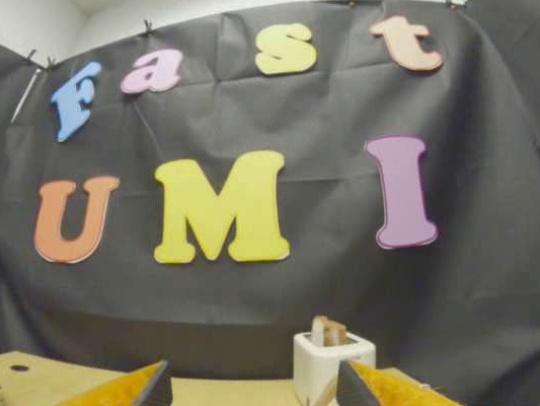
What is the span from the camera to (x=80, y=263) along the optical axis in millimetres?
839

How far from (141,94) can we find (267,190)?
599 millimetres

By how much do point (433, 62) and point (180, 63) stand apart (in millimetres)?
805

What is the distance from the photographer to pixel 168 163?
89.9 centimetres

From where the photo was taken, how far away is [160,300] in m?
0.775

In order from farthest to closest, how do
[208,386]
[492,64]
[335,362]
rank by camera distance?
[492,64] → [208,386] → [335,362]

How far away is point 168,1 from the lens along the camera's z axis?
1.610 metres

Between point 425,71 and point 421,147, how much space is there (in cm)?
29.8

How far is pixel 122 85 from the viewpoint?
3.434 ft

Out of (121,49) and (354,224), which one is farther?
(121,49)

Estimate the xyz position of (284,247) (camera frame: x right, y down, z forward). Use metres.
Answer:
(0.034, 0.114, 0.773)

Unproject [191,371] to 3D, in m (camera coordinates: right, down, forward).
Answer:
(-0.192, 0.472, 0.716)

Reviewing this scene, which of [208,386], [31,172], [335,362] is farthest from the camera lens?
[31,172]

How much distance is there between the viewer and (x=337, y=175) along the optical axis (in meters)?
0.803

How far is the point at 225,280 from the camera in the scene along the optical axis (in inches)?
30.42

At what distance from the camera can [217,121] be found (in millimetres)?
929

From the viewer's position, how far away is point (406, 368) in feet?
2.196

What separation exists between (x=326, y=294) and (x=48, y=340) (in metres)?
0.861

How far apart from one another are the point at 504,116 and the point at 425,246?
48.5 centimetres

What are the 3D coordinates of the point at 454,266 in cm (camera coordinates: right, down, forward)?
(43.9, 15.3, 69.0)

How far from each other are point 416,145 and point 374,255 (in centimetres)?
33.1

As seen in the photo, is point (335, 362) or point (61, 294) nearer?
point (335, 362)

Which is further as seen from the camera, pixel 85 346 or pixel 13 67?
pixel 13 67
